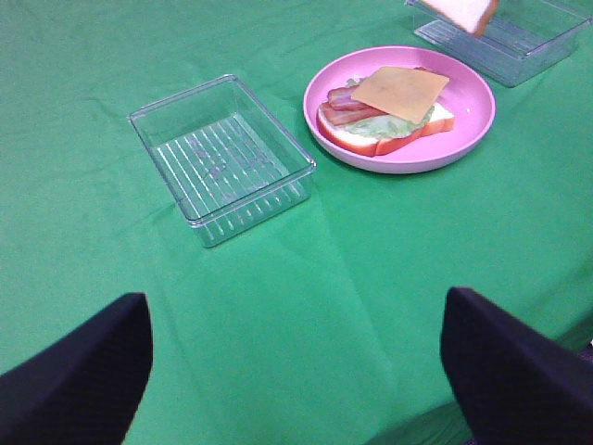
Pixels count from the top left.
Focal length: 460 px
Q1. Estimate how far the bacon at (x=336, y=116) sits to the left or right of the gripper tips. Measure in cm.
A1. 5.2 centimetres right to line up with the bacon at (x=336, y=116).

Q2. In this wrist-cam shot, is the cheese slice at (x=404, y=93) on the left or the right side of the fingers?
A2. Right for the cheese slice at (x=404, y=93).

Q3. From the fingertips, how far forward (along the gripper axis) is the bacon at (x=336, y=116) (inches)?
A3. Close to 15.8 inches.

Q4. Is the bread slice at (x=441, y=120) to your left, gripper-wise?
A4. No.

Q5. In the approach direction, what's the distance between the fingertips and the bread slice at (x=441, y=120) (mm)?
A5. Close to 399 millimetres.

